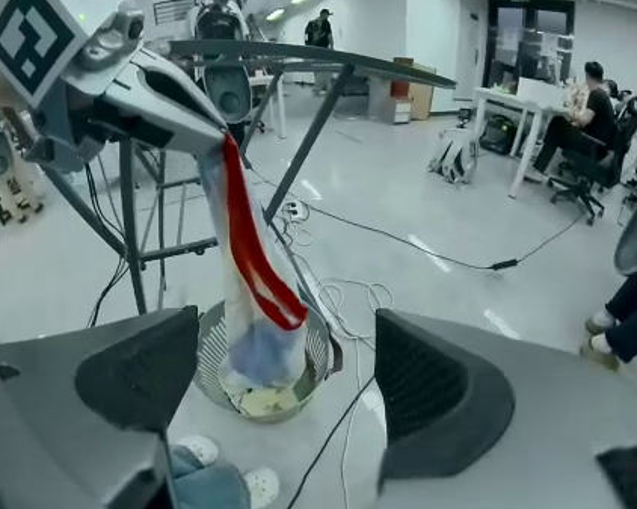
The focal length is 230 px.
Estimate how far from the lens the spot at (364,271) is. Report lengths in meters. Format: JSON
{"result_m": 1.109}
Depth-wise, the spot at (366,47) or the spot at (479,314): which comes first? Format: JSON
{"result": "spot at (479,314)"}
If you stretched a string from the spot at (347,390) straight to the spot at (479,314), how long would it be, in meters? Format: JSON
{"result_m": 0.648}
How far does the spot at (147,136) lie from the point of view of this shot, in meters? Format: JSON
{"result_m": 0.115}
I'd like the distance from the camera to the spot at (340,192). Report lengths in meters. Format: JSON
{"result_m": 1.626}
What's the length of the vector from the spot at (147,136) to the spot at (322,242), in meters? Format: JSON
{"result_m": 1.138}
In this picture, how far from the camera is the spot at (347,390), in meters? Format: JSON
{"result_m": 0.741}
